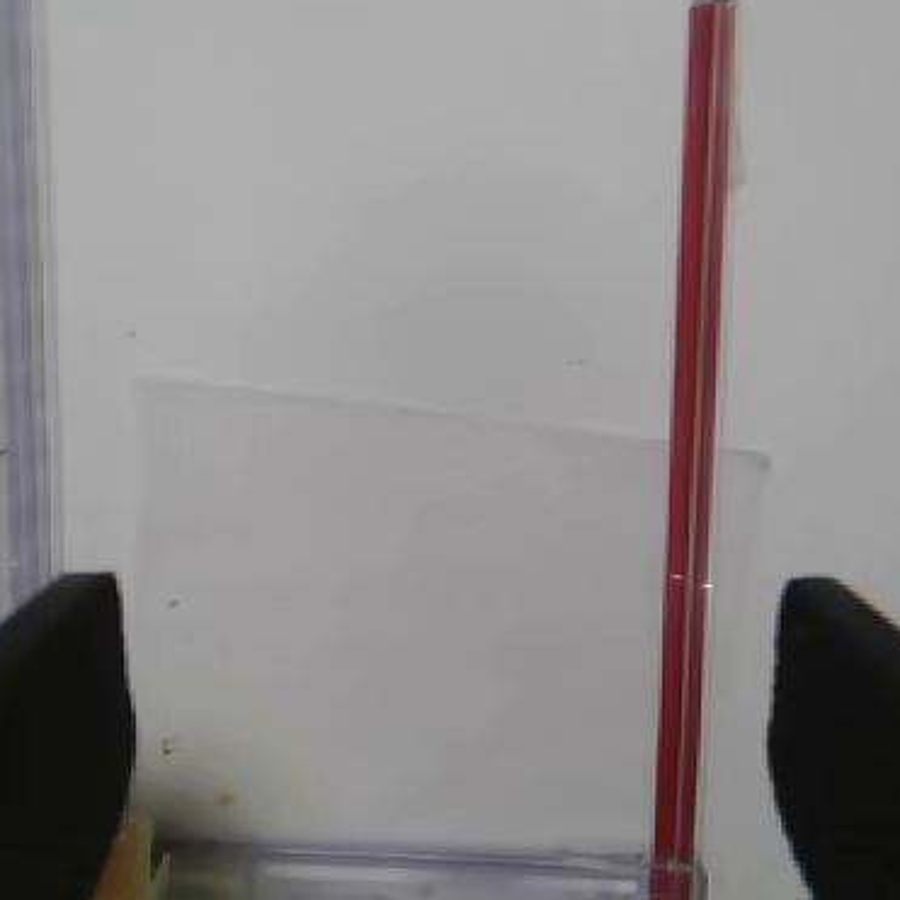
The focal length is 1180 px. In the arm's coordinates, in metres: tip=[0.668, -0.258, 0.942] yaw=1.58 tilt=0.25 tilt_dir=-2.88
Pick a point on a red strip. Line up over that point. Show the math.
Red strip: at (702, 406)
Spot straight below the gripper: (491, 379)
Gap right in the picture ≈ 0.052 m
Gap up in the picture ≈ -0.006 m
Picture right, in the arm's axes = (cos(yaw), sin(yaw)) = (cos(1.58), sin(1.58)) = (-0.009, 1.000)
Picture up, in the arm's axes = (-sin(yaw), cos(yaw)) = (-1.000, -0.009)
Move = gap right · picture right + gap up · picture up = 0.052 · (-0.009, 1.000) + (-0.006) · (-1.000, -0.009) = (0.006, 0.052) m
Goal = tip + move = (0.668, -0.258) + (0.006, 0.052) = (0.674, -0.206) m
Length of the move = √(0.006² + 0.052²) = 0.052 m
Lined up already (within 0.02 m)? 0.052 ≥ 0.02, so no
